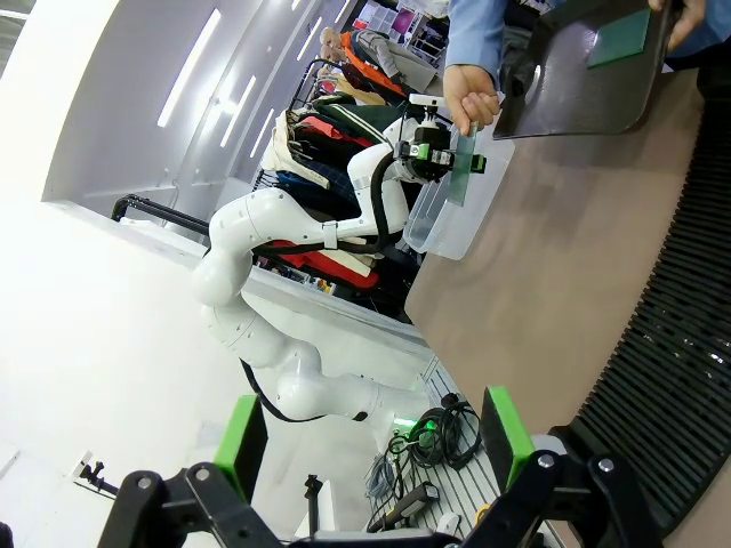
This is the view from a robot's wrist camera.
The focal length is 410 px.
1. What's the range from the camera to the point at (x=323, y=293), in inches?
Somewhere near 97.2 in.
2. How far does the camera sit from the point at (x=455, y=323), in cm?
I'd estimate 80.8 cm.
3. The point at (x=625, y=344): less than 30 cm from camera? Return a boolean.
False
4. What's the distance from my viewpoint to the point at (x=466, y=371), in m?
About 0.701 m from the camera.
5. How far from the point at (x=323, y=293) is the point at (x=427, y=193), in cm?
My estimate is 156.6 cm.
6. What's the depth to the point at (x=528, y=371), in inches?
Estimated at 21.3 in.
